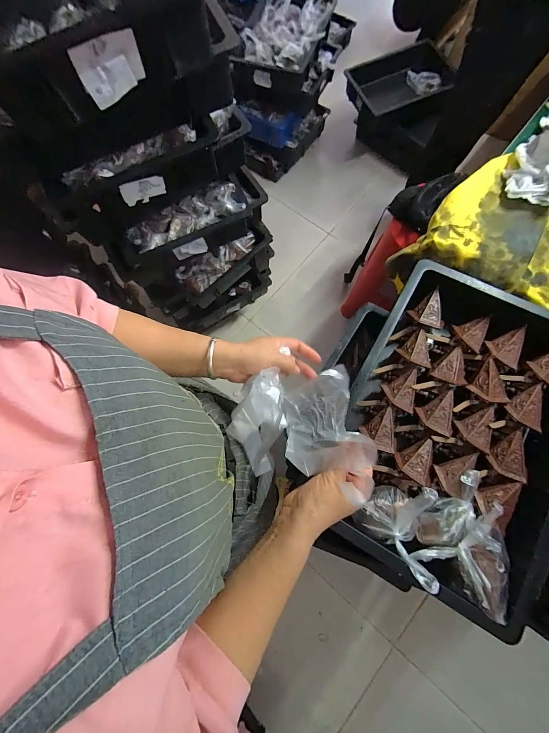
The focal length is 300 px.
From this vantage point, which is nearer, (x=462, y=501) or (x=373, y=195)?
(x=462, y=501)

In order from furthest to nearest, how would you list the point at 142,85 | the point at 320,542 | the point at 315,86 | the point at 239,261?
the point at 315,86 → the point at 239,261 → the point at 320,542 → the point at 142,85

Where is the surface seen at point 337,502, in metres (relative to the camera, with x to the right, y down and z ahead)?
(0.066, 0.143, 0.311)

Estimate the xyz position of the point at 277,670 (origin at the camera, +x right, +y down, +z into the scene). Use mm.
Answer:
(10, 1029, 1002)

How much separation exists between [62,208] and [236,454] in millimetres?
568

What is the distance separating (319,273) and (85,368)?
4.403 ft

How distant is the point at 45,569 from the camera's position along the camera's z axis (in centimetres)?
15.4

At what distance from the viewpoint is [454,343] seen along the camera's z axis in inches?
20.35

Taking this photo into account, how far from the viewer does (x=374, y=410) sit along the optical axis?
522 mm

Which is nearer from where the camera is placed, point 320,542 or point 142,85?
point 142,85

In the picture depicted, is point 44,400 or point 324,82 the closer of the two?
point 44,400

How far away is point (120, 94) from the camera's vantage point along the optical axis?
404 millimetres

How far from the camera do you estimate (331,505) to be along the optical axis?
310 mm

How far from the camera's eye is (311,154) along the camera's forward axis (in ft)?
5.047

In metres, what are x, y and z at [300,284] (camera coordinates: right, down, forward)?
(0.127, -0.395, 1.449)

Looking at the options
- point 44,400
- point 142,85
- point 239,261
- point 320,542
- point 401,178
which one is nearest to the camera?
point 44,400

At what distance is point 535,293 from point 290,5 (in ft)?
5.038

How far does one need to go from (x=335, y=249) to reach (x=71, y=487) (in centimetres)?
142.6

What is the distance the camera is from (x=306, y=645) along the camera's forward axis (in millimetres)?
1019

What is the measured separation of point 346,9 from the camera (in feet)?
5.998

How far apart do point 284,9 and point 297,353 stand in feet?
5.308

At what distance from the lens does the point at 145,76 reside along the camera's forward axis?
404 mm

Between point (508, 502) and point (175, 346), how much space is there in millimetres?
510
